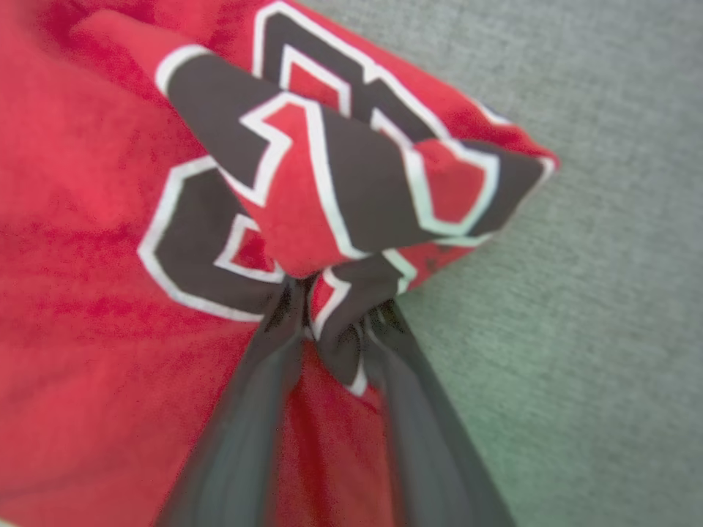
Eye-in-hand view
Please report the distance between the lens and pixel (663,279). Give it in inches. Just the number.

3.6

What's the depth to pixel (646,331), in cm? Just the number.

9.2

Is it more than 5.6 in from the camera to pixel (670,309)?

No.

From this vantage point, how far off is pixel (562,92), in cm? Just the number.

8.6

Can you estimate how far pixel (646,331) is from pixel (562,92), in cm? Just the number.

6.2

